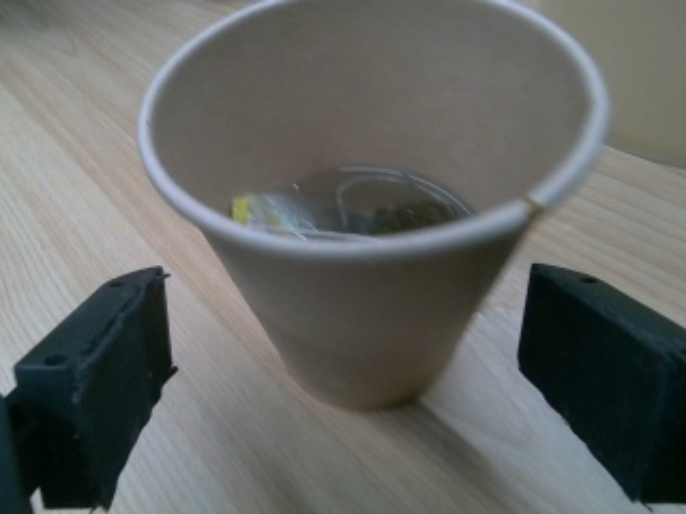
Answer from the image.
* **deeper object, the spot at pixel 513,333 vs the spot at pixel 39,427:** spot at pixel 513,333
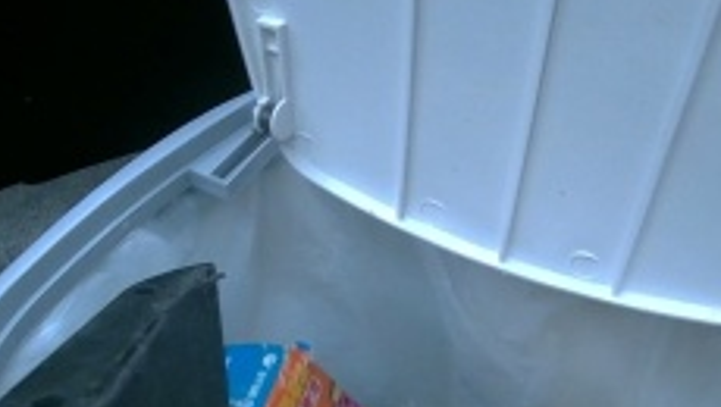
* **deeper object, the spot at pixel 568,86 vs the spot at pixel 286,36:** spot at pixel 286,36
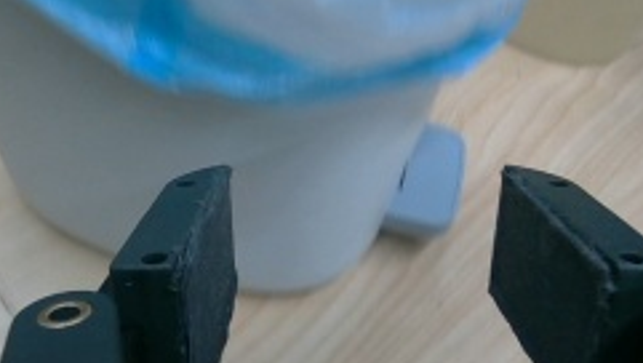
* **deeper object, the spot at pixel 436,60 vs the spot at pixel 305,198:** spot at pixel 305,198
